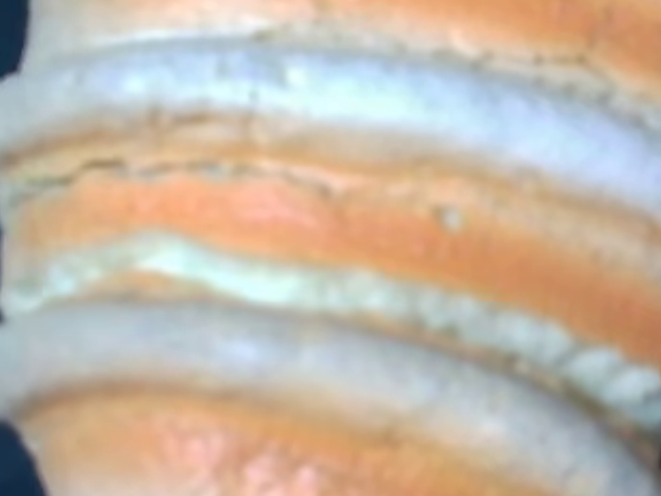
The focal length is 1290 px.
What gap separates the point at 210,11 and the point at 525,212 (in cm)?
2.4

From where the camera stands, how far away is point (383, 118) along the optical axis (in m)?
0.080

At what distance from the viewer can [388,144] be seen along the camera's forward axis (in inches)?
3.15

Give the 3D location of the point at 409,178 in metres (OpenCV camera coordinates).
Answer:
(0.005, -0.004, 0.081)

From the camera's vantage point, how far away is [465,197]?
0.268ft

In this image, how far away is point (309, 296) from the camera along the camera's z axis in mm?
80

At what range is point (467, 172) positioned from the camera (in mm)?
81

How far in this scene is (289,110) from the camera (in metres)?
0.080

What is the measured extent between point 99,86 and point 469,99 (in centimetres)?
2.4

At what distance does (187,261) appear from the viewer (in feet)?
0.266

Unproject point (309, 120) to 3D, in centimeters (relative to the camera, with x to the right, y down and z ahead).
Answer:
(-0.1, -0.8, 8.0)

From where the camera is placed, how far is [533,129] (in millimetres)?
81

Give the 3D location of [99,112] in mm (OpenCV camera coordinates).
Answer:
(-15, -9, 83)

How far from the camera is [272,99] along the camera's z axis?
3.14 inches

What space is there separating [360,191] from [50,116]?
0.071 feet
